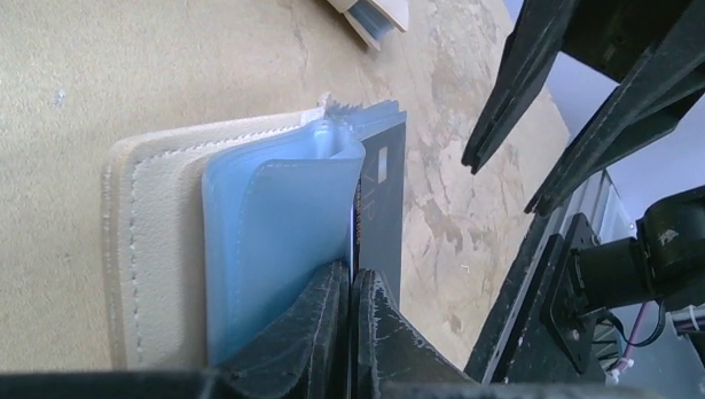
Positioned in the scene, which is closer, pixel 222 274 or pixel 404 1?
pixel 222 274

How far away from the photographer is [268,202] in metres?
0.111

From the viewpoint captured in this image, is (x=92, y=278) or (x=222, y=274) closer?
(x=222, y=274)

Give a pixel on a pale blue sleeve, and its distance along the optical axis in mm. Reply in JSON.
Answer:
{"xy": [276, 217], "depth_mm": 113}

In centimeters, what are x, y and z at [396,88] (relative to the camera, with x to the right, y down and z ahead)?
(3.3, -8.3, 37.1)

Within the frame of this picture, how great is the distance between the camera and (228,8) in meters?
0.271

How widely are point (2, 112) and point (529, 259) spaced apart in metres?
0.399

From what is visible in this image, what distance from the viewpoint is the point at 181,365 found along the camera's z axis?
0.106 meters

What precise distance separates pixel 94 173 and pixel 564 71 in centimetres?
64.1

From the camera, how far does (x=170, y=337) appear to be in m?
0.104

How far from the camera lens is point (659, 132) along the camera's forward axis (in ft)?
0.611

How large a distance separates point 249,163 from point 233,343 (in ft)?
0.125

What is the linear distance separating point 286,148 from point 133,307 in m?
0.046

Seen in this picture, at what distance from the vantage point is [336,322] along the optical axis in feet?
0.330

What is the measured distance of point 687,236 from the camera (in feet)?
1.276

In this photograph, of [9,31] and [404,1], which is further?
[404,1]

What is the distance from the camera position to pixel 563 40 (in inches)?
7.13

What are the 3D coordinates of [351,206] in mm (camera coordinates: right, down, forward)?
(0, 2, 130)
